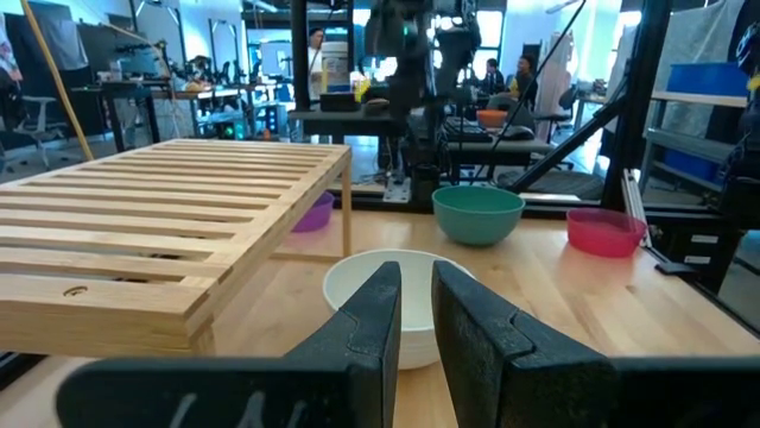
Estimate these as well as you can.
To reach the white bowl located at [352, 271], the hand has to go left.
Only counting the approach direction, the white bowl is forward of the fingertip plane by 271 mm.
